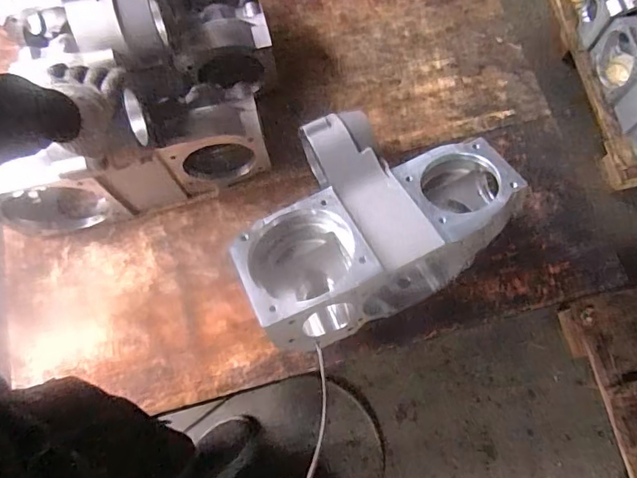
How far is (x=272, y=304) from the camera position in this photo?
2.177 feet

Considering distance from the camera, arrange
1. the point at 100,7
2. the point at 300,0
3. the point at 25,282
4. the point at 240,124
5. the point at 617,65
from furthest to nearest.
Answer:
the point at 617,65 > the point at 300,0 > the point at 25,282 > the point at 240,124 > the point at 100,7

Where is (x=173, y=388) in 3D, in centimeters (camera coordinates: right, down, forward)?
(-23.6, 24.4, 80.4)

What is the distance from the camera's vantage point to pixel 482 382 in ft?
4.02

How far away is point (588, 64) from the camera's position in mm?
1380

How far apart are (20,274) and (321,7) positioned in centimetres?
77.9

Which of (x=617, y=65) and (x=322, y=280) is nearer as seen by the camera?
(x=322, y=280)

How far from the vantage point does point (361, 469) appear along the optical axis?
116.9 cm

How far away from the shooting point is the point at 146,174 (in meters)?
0.93

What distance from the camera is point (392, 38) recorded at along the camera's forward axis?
39.89 inches

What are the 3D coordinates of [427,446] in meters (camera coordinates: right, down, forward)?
(0.273, 0.515, 1.187)

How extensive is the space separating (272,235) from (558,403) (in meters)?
0.89

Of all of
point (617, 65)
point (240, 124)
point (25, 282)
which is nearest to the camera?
point (240, 124)

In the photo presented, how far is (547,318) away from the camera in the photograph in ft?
4.05

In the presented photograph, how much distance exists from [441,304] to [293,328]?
0.29m

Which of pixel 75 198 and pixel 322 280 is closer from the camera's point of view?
pixel 322 280

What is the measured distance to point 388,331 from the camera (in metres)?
0.83

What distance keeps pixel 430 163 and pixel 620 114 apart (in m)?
0.84

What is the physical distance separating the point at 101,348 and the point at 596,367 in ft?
3.61

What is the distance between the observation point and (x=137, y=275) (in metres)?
0.89

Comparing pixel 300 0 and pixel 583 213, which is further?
pixel 300 0

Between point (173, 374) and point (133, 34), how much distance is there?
535mm

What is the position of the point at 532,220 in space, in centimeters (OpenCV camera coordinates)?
(39.8, -3.4, 87.5)
